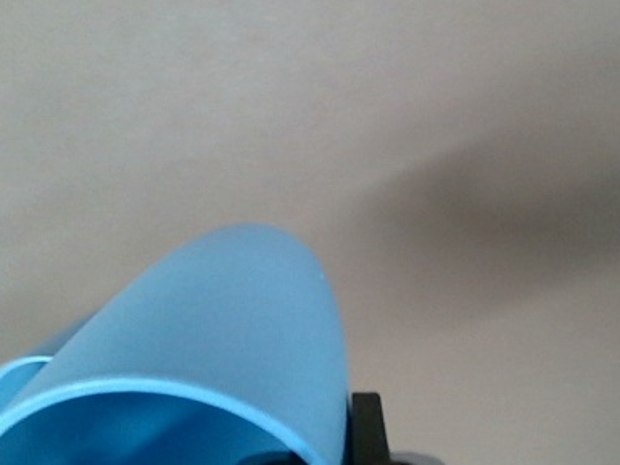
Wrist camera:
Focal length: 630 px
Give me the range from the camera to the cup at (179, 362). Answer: 0.117 meters
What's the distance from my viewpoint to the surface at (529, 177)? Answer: 0.357 meters
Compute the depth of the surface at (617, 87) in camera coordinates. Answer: 0.332 meters
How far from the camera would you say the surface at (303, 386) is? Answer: 0.128 meters
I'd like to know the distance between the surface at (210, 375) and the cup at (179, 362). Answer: 0.006 meters
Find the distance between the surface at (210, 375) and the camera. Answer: 0.116 meters
